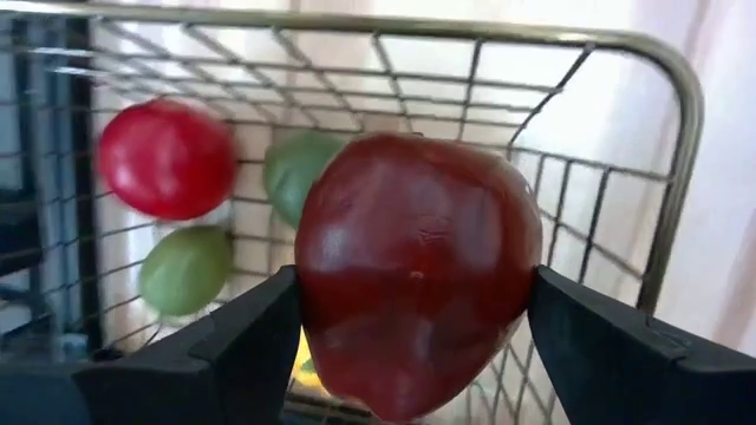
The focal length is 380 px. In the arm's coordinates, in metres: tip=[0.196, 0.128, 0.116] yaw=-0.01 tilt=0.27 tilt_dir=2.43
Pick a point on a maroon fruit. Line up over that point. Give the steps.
Maroon fruit: pixel (412, 266)
Spot straight below the gripper: (416, 282)
Gap right in the image ≈ 0.001 m
Gap up in the image ≈ 0.012 m
Image right, in the arm's axes = (cos(yaw), sin(yaw)) = (cos(-0.01), sin(-0.01)) = (1.000, -0.010)
Image up, in the arm's axes = (-sin(yaw), cos(yaw)) = (0.010, 1.000)
Move = gap right × image right + gap up × image up = 0.001 × (1.000, -0.010) + 0.012 × (0.010, 1.000) = (0.001, 0.012) m
Target = tip + move = (0.196, 0.128) + (0.001, 0.012) = (0.197, 0.140) m
Length of the move = √(0.001² + 0.012²) = 0.012 m
Already lined up (within 0.02 m)? 0.012 < 0.02, so yes
